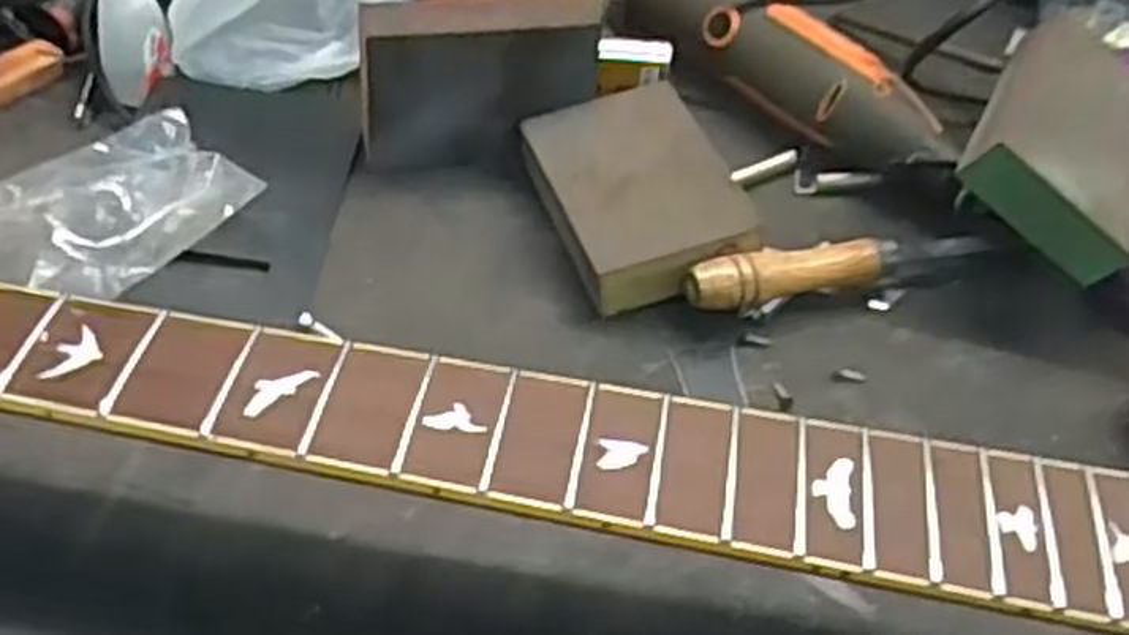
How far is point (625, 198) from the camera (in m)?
0.474
